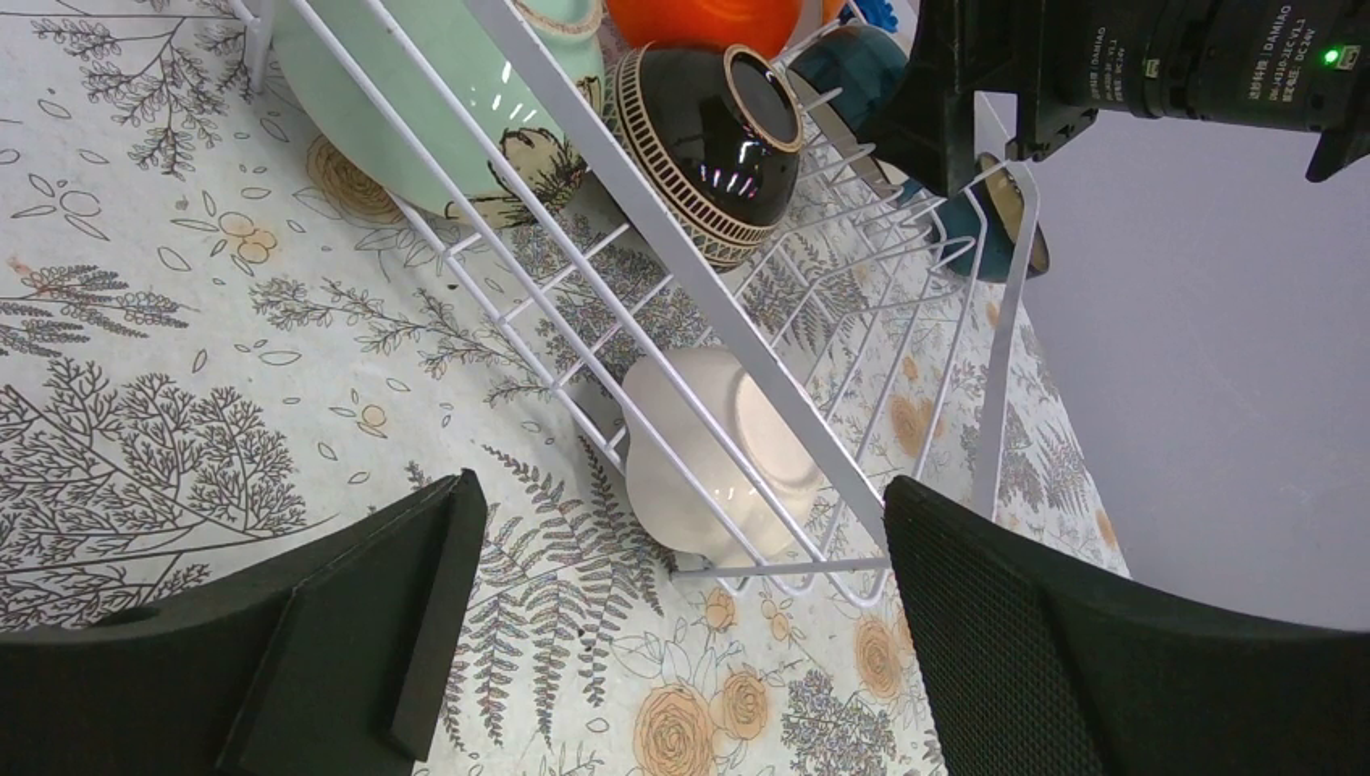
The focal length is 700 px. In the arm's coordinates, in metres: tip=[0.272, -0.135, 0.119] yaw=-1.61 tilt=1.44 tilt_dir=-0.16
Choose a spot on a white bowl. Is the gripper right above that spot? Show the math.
White bowl: at (677, 518)
Spot straight below the gripper: (446, 584)
Error right in the picture ≈ 0.068 m
Error up in the picture ≈ 0.030 m
Picture right, in the arm's axes = (cos(yaw), sin(yaw)) = (cos(-1.61), sin(-1.61)) = (-0.039, -0.999)
Picture up, in the arm's axes = (-sin(yaw), cos(yaw)) = (0.999, -0.039)
Move = error right × picture right + error up × picture up = 0.068 × (-0.039, -0.999) + 0.030 × (0.999, -0.039) = (0.027, -0.069) m
Target = tip + move = (0.272, -0.135) + (0.027, -0.069) = (0.299, -0.204) m
Length of the move = √(0.027² + (-0.069)²) = 0.074 m
Lined up (within 0.02 m)? 0.074 ≥ 0.02, so no
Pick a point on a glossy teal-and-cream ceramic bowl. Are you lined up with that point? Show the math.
Glossy teal-and-cream ceramic bowl: at (449, 36)
Spot straight below the gripper: (446, 584)
Error right in the picture ≈ -0.061 m
Error up in the picture ≈ 0.135 m
Picture right, in the arm's axes = (cos(yaw), sin(yaw)) = (cos(-1.61), sin(-1.61)) = (-0.039, -0.999)
Picture up, in the arm's axes = (-sin(yaw), cos(yaw)) = (0.999, -0.039)
Move = error right × picture right + error up × picture up = -0.061 × (-0.039, -0.999) + 0.135 × (0.999, -0.039) = (0.137, 0.056) m
Target = tip + move = (0.272, -0.135) + (0.137, 0.056) = (0.409, -0.079) m
Length of the move = √(0.137² + 0.056²) = 0.148 m
Lined up (within 0.02 m)? 0.148 ≥ 0.02, so no
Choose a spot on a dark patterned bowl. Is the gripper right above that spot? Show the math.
Dark patterned bowl: at (701, 105)
Spot straight below the gripper: (446, 584)
Error right in the picture ≈ 0.040 m
Error up in the picture ≈ 0.191 m
Picture right, in the arm's axes = (cos(yaw), sin(yaw)) = (cos(-1.61), sin(-1.61)) = (-0.039, -0.999)
Picture up, in the arm's axes = (-sin(yaw), cos(yaw)) = (0.999, -0.039)
Move = error right × picture right + error up × picture up = 0.040 × (-0.039, -0.999) + 0.191 × (0.999, -0.039) = (0.189, -0.047) m
Target = tip + move = (0.272, -0.135) + (0.189, -0.047) = (0.461, -0.182) m
Length of the move = √(0.189² + (-0.047)²) = 0.195 m
Lined up (within 0.02 m)? 0.195 ≥ 0.02, so no
